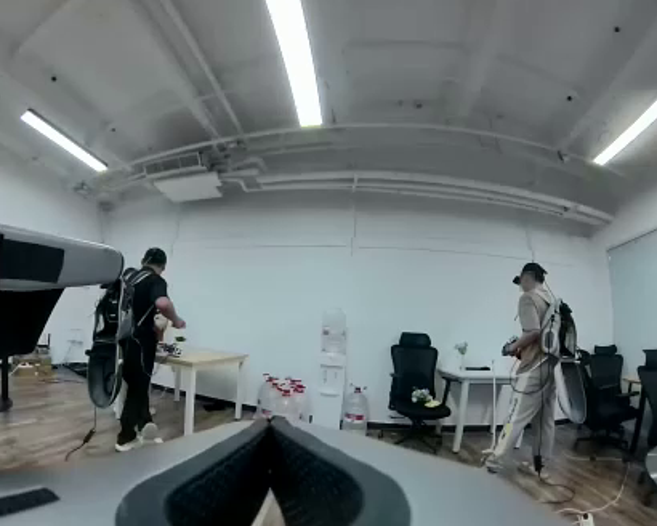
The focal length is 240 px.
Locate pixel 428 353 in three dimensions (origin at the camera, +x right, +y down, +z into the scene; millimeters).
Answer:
(1127, 953, 2524)

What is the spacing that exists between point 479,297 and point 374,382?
1629 mm

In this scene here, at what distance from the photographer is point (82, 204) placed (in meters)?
2.82

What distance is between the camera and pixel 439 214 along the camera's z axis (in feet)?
10.30

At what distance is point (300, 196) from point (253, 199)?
653mm

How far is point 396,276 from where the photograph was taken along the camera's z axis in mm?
2889

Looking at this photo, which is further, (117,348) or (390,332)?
(390,332)

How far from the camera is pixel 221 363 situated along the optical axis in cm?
189.0

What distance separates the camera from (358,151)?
310.4 centimetres

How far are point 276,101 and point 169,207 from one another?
7.480 ft

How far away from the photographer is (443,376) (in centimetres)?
225.3

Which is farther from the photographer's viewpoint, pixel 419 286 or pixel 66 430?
pixel 419 286

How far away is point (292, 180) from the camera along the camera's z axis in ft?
8.91

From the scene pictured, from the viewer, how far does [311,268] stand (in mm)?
2937

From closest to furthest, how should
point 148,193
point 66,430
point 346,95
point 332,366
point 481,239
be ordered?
point 66,430
point 332,366
point 346,95
point 481,239
point 148,193

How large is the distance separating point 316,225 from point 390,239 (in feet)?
3.04

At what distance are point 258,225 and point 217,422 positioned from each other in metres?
2.46

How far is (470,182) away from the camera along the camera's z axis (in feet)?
8.49

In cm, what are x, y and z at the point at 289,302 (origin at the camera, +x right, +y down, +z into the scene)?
(-45.8, 46.3, 281.1)

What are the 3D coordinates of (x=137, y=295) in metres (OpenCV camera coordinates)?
(-1.254, 0.184, 1.275)

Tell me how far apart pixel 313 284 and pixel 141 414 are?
7.177 ft

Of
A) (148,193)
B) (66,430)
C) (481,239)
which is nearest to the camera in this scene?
(66,430)
